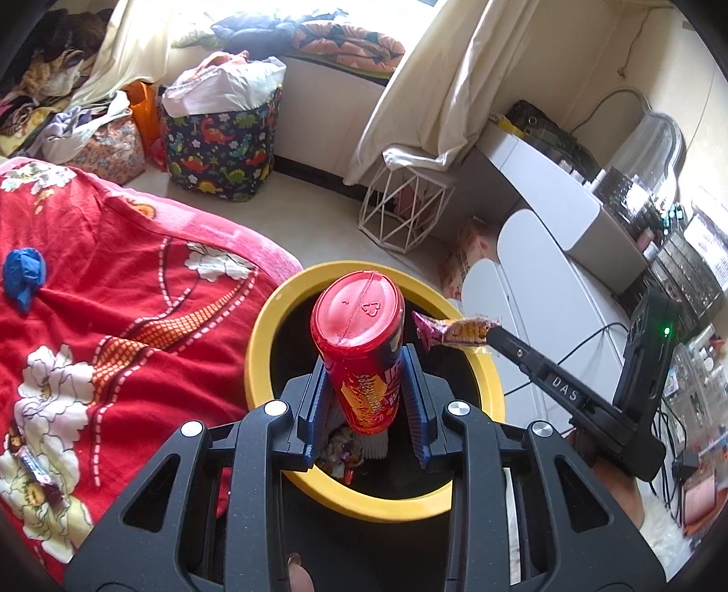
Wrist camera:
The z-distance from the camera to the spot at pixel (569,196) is 0.492 meters.
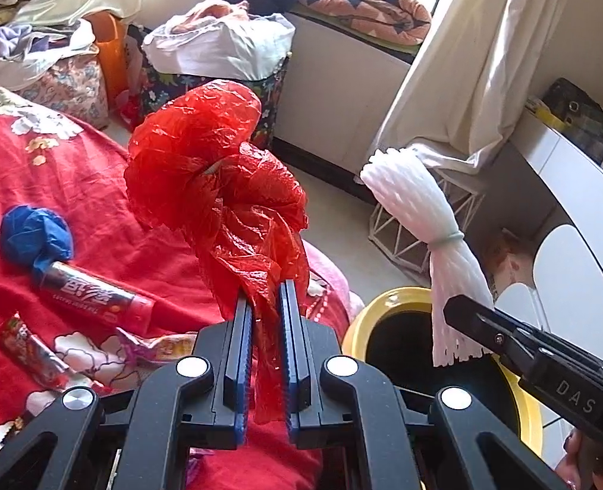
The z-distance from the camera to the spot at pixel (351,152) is 1.540 meters.
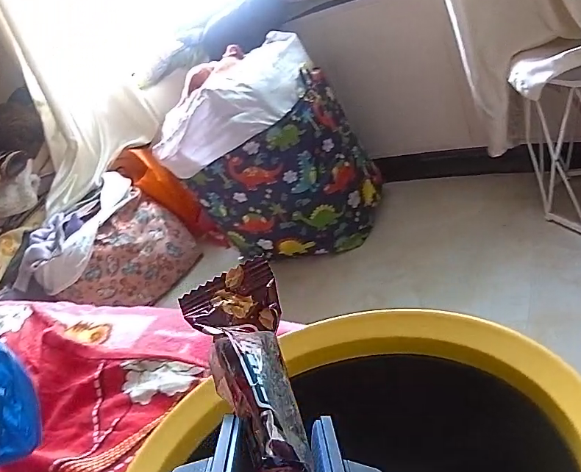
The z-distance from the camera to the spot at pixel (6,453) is 0.145 meters.
